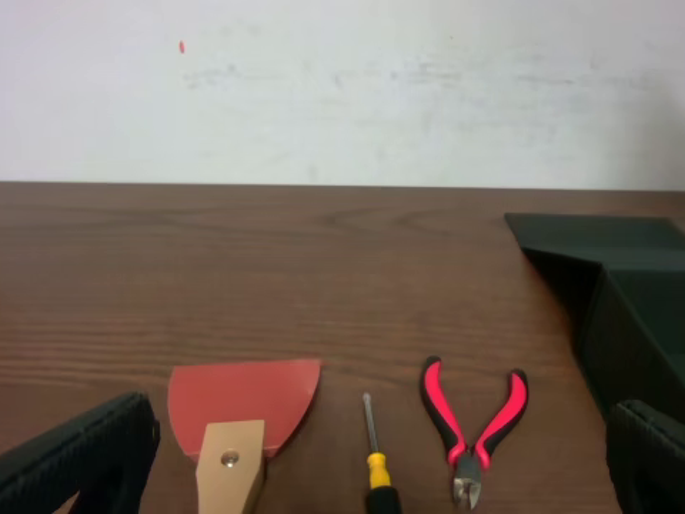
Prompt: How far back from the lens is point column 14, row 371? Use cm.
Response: 34.9 centimetres

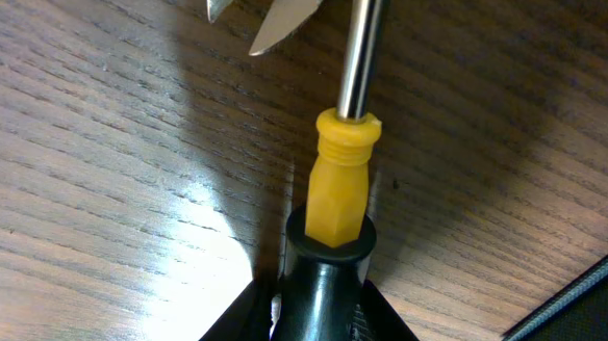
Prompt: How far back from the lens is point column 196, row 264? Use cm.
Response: 9.0 centimetres

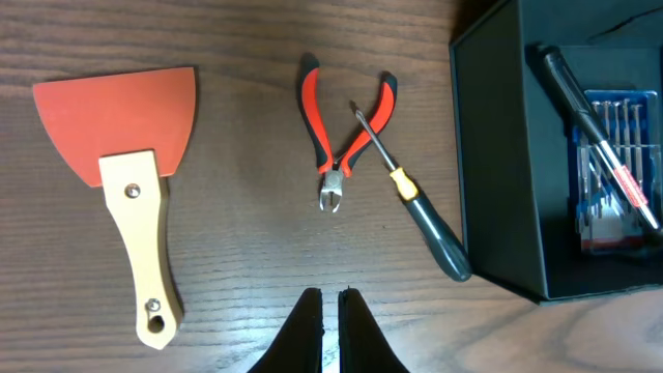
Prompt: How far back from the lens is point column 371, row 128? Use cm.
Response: 25.1 centimetres

